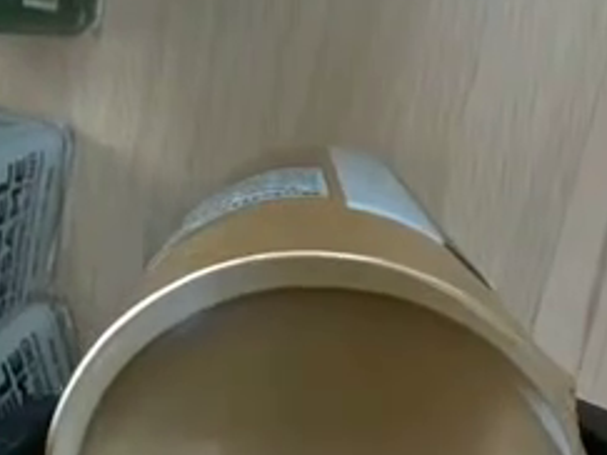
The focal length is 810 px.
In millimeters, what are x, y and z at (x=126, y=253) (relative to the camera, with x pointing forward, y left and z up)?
(190, 43, -6)

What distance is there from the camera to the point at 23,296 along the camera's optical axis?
165mm

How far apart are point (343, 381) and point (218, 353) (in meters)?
0.013

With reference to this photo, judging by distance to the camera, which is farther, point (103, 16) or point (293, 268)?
point (103, 16)

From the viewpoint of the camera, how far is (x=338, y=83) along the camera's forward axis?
18.0 cm

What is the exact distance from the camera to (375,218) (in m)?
0.097

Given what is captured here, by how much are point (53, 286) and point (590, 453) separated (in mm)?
134

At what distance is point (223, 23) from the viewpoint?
178 mm

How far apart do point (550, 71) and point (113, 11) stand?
0.095 metres

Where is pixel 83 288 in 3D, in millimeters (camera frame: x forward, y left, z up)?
(192, 54, -15)

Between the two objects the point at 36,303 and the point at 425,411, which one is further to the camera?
the point at 36,303

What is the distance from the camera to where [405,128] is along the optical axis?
0.597 ft

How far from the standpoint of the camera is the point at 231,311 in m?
0.081

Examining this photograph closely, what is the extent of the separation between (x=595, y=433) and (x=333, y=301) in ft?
0.116

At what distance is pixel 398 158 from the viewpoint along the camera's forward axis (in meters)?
0.183

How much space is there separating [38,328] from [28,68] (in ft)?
0.193

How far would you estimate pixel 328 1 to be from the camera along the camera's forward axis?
0.579 feet

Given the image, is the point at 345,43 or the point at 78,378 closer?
the point at 78,378

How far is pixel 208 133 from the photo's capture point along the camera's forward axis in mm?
183

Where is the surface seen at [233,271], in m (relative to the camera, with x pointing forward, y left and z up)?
(0.079, 0.007, -0.004)

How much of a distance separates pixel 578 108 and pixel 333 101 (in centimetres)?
5.2
